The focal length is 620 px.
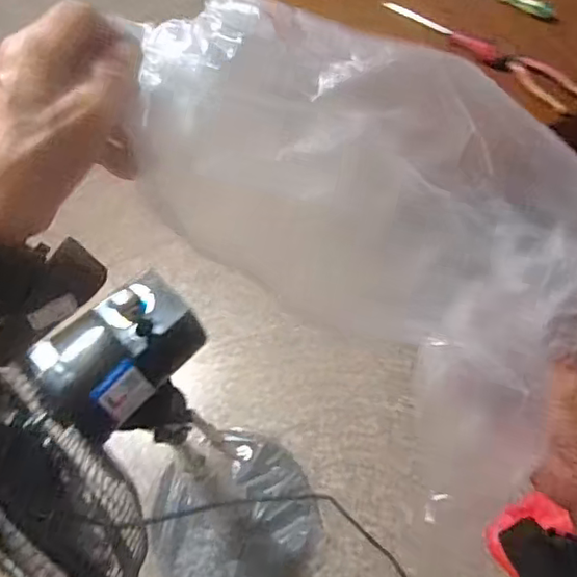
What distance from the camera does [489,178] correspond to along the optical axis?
43.5 cm

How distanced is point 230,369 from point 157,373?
2.775 feet

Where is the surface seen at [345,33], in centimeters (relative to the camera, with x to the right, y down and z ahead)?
(4.1, -18.6, 42.4)

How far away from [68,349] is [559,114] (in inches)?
29.16

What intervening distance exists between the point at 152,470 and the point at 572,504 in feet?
3.723

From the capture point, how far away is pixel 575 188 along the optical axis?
1.543 feet

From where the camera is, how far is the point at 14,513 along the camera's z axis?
23.89 inches

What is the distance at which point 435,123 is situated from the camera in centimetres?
41.7

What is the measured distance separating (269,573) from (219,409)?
13.07 inches

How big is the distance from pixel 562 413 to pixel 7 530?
1.613ft

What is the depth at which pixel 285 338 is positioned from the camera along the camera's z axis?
151.7cm

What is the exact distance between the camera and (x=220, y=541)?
131.1 centimetres

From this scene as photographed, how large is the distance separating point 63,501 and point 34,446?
5.9cm

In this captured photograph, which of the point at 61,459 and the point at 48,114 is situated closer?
the point at 48,114

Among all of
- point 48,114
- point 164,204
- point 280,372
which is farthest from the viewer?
point 280,372

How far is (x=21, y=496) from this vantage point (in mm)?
613

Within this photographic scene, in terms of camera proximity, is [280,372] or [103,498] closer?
[103,498]

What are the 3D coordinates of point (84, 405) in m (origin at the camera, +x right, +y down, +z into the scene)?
(-0.198, 0.108, 0.623)

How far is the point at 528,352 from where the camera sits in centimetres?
42.9

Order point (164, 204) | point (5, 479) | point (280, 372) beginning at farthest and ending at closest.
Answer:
point (280, 372), point (5, 479), point (164, 204)

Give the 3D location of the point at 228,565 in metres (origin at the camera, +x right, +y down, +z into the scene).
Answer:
(-0.117, 0.522, 1.297)

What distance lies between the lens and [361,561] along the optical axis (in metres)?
1.309

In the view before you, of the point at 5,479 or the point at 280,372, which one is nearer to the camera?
the point at 5,479
